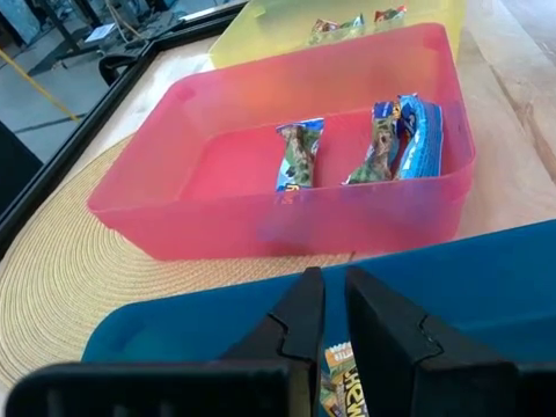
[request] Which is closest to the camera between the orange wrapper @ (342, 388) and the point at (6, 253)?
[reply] The orange wrapper @ (342, 388).
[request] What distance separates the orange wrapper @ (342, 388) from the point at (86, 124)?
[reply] 0.514 m.
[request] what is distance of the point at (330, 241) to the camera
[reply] 0.235 m.
